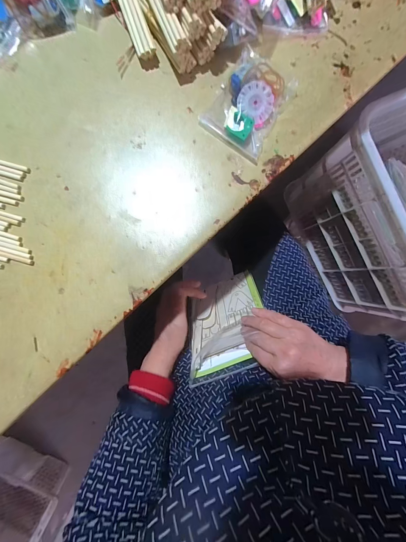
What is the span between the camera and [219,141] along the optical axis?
27.9 centimetres

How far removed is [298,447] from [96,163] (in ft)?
1.074

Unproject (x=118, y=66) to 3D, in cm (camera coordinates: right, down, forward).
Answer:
(-9.5, -23.0, 27.1)

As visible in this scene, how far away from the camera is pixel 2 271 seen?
0.865 feet

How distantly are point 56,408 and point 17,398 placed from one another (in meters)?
0.901

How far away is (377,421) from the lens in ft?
0.603

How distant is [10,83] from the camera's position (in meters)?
0.275

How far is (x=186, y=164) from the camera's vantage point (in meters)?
0.279

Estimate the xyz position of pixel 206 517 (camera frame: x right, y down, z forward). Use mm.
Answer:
(2, 166, 162)

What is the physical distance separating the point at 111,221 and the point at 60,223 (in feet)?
0.185

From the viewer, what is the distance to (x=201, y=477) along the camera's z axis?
0.592 feet

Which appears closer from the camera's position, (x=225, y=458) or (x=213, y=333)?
(x=225, y=458)

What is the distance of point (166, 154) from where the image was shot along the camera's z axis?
279 mm

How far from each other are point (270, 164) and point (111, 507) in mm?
436

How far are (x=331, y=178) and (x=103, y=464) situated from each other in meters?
0.623

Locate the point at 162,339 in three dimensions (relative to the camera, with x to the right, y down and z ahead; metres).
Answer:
(-0.063, 0.107, 0.378)

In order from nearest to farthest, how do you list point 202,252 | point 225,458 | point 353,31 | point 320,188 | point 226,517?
point 226,517 → point 225,458 → point 353,31 → point 320,188 → point 202,252

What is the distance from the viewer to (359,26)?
0.295 meters

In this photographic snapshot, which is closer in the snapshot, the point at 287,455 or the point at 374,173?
the point at 287,455

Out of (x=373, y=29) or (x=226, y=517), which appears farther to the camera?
(x=373, y=29)

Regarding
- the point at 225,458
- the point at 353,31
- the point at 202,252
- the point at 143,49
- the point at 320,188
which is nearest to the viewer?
the point at 225,458

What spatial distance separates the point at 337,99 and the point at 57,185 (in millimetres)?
341

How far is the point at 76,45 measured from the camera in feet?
0.911
